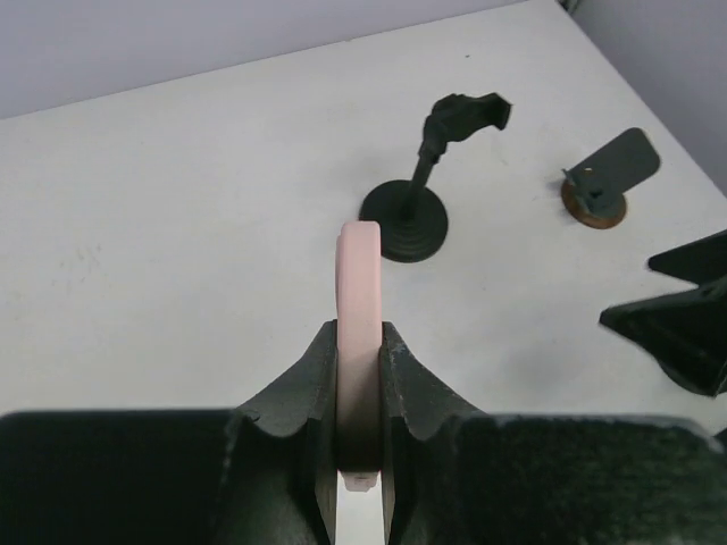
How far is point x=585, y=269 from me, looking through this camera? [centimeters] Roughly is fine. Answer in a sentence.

The estimated depth of point x=585, y=269 from the camera is 57 centimeters.

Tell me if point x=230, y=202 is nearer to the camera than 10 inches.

No.

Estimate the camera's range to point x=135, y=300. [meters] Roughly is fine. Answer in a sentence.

In this image, the depth of point x=135, y=300 is roughly 0.48 meters.

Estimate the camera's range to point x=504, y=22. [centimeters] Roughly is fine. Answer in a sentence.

Point x=504, y=22 has a depth from the camera of 74 centimeters.

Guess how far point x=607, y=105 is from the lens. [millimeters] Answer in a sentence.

Point x=607, y=105 sits 695 millimeters from the camera.

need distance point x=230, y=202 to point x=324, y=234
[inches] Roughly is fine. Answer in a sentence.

Point x=230, y=202 and point x=324, y=234 sit about 5 inches from each other.

